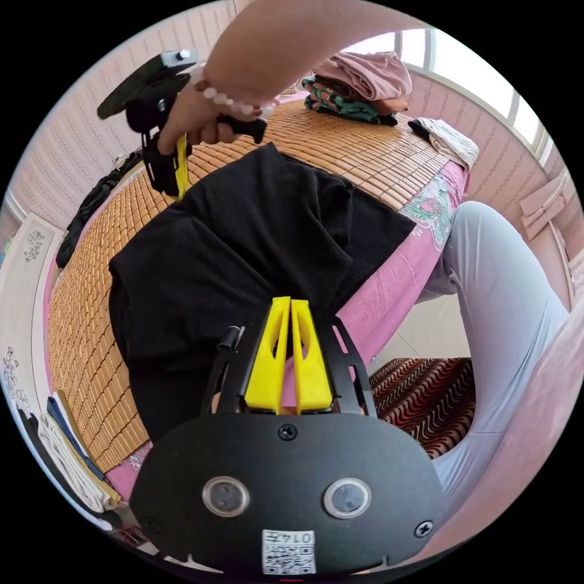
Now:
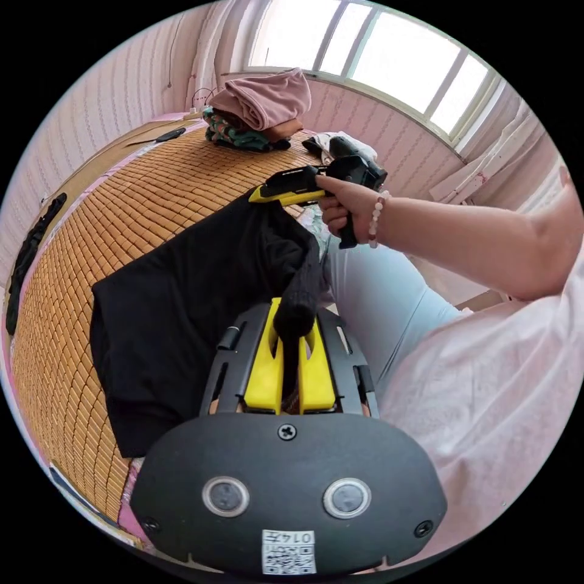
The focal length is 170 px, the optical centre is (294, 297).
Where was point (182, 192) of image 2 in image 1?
[292, 142]
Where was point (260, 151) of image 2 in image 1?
[368, 123]
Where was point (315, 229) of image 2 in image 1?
[442, 204]
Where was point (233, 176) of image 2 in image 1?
[347, 137]
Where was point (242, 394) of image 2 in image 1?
on the gripper
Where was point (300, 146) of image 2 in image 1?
[405, 125]
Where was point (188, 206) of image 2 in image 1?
[303, 153]
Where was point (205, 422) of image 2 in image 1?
on the gripper
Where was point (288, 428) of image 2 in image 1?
on the gripper
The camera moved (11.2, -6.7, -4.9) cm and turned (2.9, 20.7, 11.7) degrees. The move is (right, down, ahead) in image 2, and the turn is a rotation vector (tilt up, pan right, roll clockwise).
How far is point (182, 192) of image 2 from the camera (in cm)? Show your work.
Same point in image 1: (292, 142)
Lens distortion: too large to triangulate
Depth by eye ≈ 35.7 cm
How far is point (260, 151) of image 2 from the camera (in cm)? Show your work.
Same point in image 1: (368, 123)
Lens distortion: too large to triangulate
Depth by eye ≈ 49.6 cm
